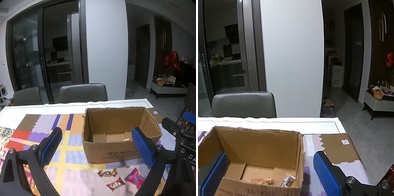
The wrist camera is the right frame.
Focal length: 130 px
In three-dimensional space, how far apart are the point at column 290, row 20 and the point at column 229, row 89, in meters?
2.676 m

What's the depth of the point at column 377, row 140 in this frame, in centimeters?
153.8 cm

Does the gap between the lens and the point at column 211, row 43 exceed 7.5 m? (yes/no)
no

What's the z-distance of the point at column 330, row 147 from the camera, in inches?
18.2 in

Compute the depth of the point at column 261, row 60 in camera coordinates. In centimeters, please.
125.8 cm

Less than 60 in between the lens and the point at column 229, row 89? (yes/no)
no

